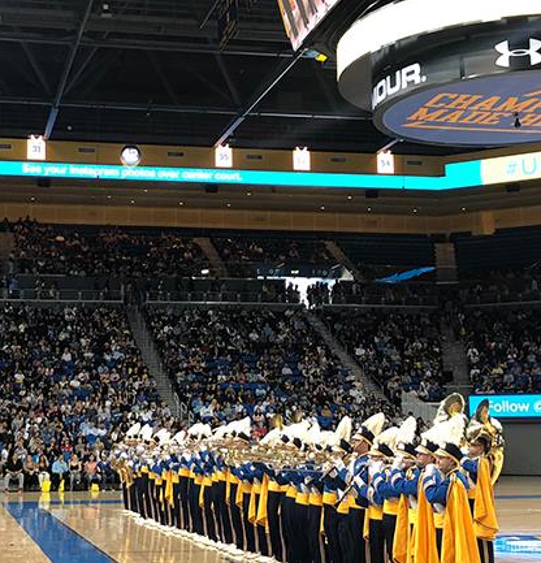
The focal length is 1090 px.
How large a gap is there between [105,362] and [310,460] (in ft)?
79.8

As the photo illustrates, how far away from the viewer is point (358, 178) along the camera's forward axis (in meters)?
40.7

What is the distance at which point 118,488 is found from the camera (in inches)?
1233

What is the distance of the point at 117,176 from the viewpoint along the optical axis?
124 feet

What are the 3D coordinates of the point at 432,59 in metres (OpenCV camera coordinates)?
(2.02, -2.77, 13.45)

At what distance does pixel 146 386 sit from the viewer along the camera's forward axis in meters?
35.1

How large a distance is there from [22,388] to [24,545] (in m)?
16.9

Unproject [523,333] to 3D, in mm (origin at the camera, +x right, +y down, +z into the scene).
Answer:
(9291, 1899, 40155)

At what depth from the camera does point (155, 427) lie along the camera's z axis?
95.6 feet

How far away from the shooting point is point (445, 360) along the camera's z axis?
40.2m

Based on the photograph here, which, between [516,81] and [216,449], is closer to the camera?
[516,81]

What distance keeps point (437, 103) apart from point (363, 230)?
101ft

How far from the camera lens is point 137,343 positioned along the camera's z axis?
124ft

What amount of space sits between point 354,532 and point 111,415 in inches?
879

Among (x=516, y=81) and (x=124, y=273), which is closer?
(x=516, y=81)

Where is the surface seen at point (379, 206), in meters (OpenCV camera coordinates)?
(4.46, -3.10, 44.65)

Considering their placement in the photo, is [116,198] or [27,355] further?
[116,198]

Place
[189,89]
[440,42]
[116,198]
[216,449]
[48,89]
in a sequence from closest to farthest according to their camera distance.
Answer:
[440,42], [216,449], [48,89], [189,89], [116,198]

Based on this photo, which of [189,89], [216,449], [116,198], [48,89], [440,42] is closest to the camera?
[440,42]

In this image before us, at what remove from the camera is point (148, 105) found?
30.8 m

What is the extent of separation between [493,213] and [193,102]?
1478 centimetres

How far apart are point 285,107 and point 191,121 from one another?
4.58 meters

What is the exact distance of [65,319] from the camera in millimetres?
38395
